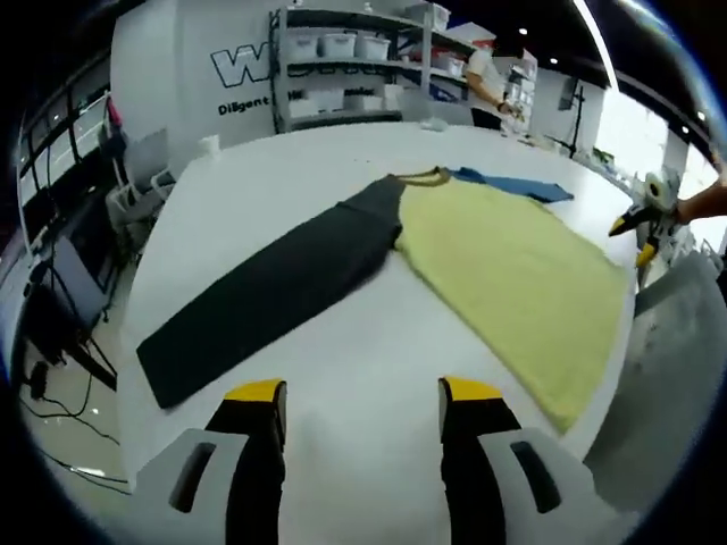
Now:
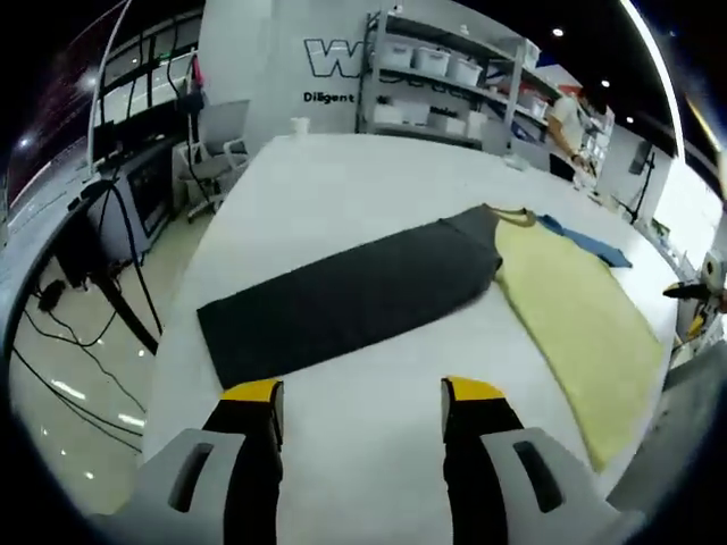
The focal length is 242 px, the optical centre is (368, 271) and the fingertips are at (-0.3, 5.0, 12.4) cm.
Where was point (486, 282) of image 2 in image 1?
[382, 254]
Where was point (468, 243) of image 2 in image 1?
[363, 219]
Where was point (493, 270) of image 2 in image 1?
[390, 241]
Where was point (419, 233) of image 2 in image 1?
[315, 222]
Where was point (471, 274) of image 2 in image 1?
[363, 251]
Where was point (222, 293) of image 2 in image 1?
[154, 328]
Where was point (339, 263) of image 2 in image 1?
[243, 274]
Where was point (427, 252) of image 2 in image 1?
[319, 240]
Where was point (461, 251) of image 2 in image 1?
[356, 230]
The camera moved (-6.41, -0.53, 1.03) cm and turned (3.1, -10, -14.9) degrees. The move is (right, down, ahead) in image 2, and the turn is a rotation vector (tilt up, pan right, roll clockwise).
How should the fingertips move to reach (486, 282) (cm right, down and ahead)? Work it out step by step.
Match in image 1: (382, 254)
Lens distortion: too large to triangulate
Depth ≈ 23.3 cm
Right of the camera ≈ 12.5 cm
Down from the camera ≈ 1.1 cm
From the fingertips = (right, down, depth) − fingertips = (12.5, 1.1, 23.3) − (-0.3, 5.0, 12.4) = (12.8, -3.9, 10.9) cm
Between the fingers? no
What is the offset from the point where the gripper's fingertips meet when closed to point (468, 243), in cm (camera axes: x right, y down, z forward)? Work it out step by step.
Match in image 1: (363, 219)
Lens distortion: too large to triangulate
Depth ≈ 28.7 cm
Right of the camera ≈ 12.7 cm
Down from the camera ≈ -3.6 cm
From the fingertips = (right, down, depth) − fingertips = (12.7, -3.6, 28.7) − (-0.3, 5.0, 12.4) = (13.0, -8.6, 16.3) cm
Between the fingers? no
